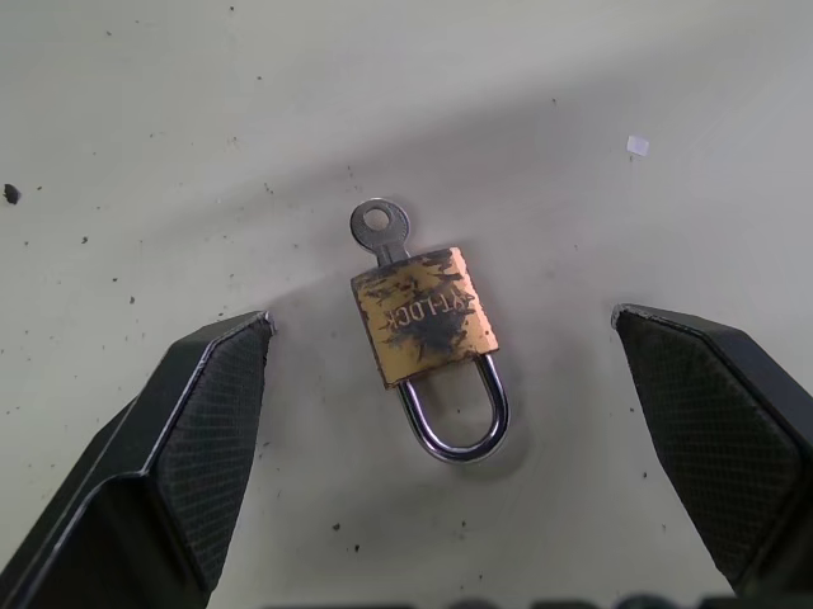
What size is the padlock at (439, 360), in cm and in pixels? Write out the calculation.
Actual span: about 5.9 cm
Edges: (376, 200), (479, 459)
Apparent span = sqrt((479 - 376)^2 + (459 - 200)^2) = 279 px
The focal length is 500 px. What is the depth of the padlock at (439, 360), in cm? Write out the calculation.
Distance from the camera = focal length * actual span / apparent span = 500 * 5.9 / 279 = 10.6 cm
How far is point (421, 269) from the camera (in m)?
0.102
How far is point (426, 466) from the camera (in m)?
0.099
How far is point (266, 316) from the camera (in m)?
0.105
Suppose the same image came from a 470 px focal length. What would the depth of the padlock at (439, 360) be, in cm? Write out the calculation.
Distance from the camera = focal length * actual span / apparent span = 470 * 5.9 / 279 = 9.9 cm
